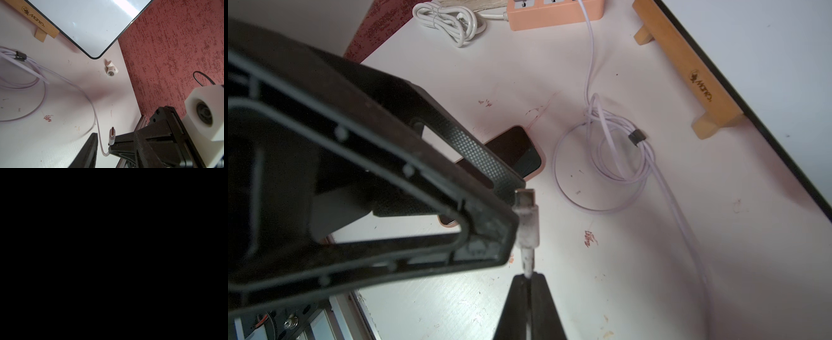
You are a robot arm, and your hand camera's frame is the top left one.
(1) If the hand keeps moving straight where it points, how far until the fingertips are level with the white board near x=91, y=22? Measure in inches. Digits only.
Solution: 8.5
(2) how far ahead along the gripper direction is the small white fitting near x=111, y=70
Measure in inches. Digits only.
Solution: 13.9
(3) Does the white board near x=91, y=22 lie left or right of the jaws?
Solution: left
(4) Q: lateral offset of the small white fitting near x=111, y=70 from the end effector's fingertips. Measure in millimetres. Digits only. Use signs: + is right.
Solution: -21
